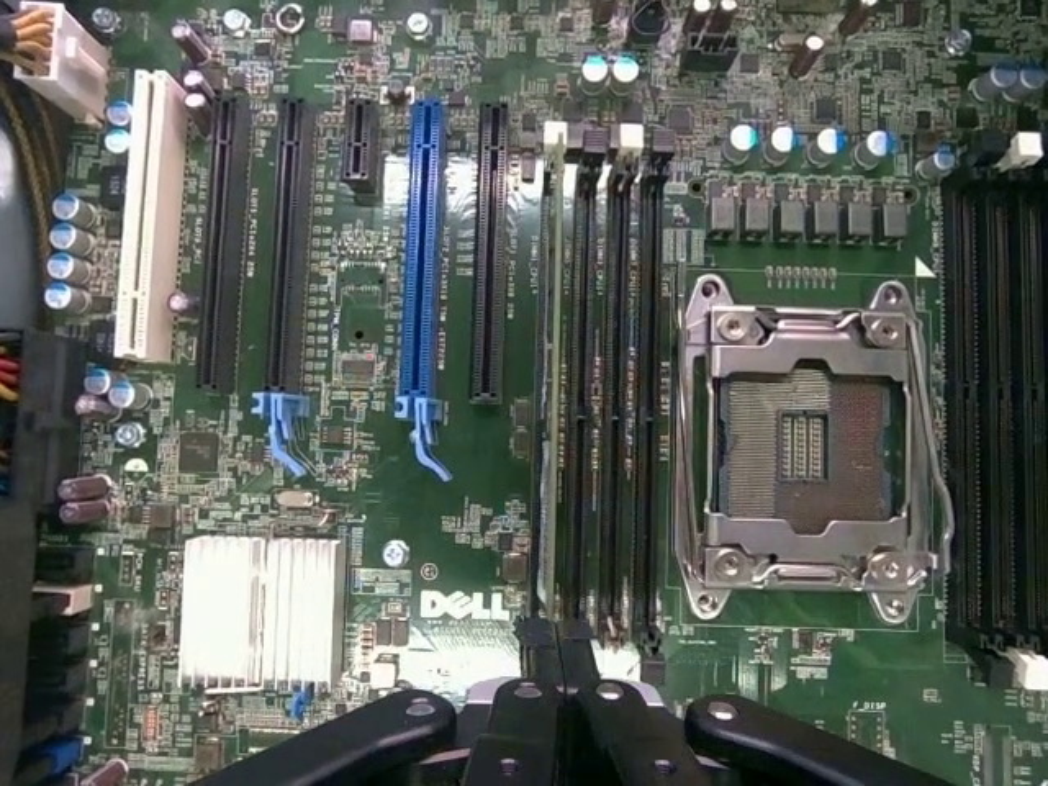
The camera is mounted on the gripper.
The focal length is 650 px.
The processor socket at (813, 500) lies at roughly 19.1 cm from the camera.
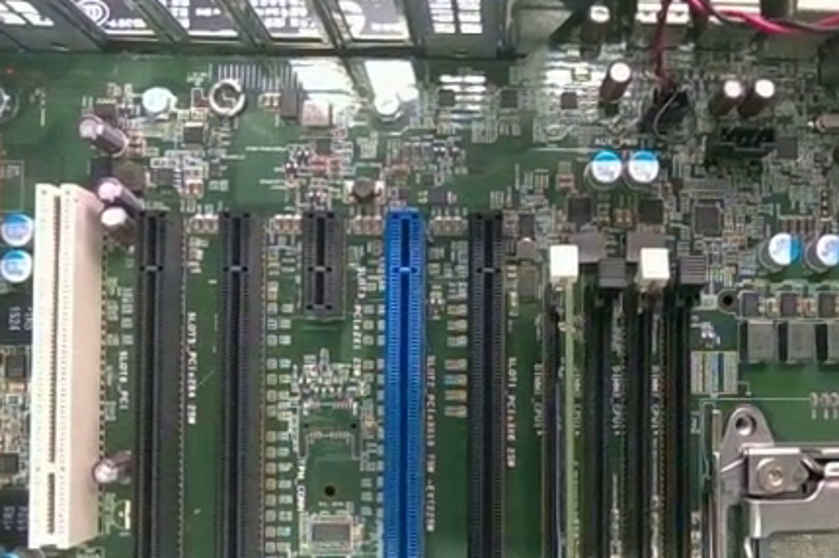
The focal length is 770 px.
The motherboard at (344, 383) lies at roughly 19.7 cm from the camera.
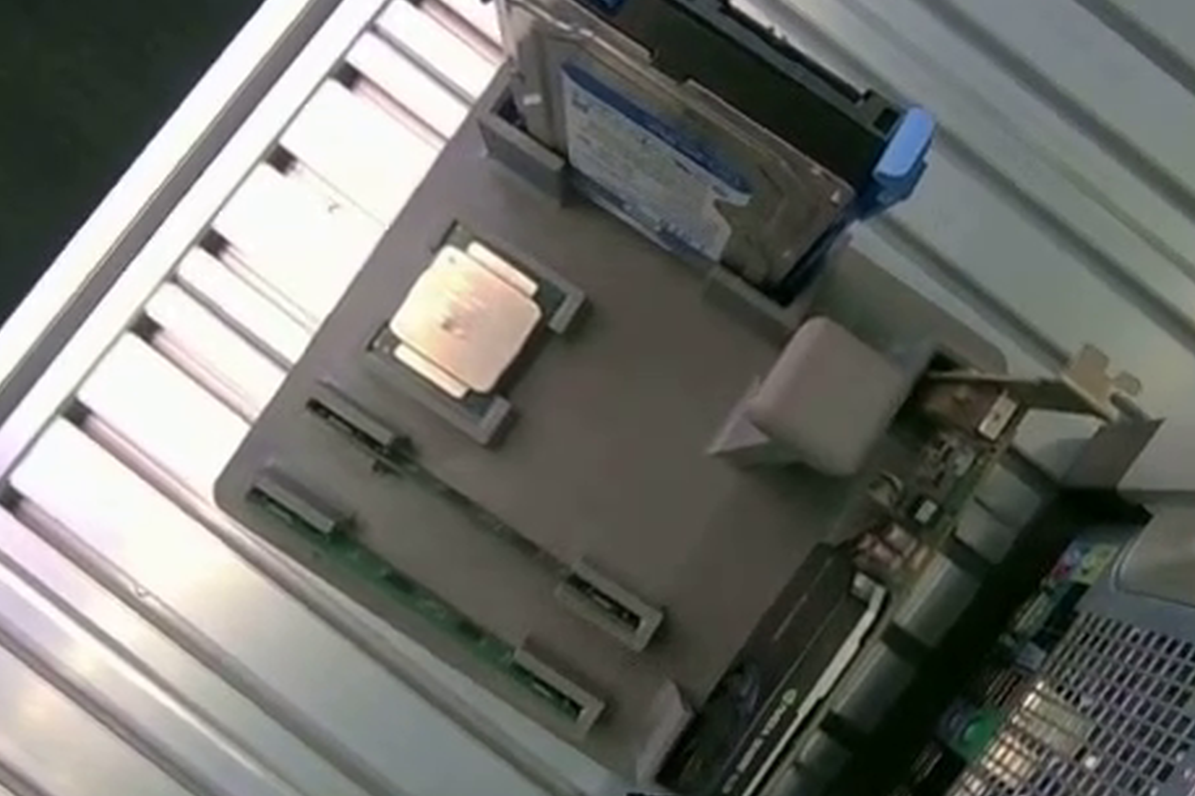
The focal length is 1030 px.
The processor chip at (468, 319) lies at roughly 35.9 cm from the camera.
